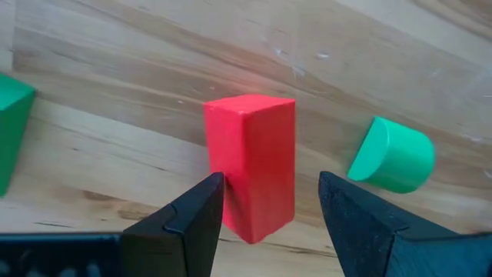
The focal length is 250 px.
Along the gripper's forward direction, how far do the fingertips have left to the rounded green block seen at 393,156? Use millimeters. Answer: 20 millimeters from the fingertips.
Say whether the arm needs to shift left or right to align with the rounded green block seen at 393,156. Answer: My answer: right.
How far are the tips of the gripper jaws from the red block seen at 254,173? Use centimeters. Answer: It measures 1.2 centimeters.
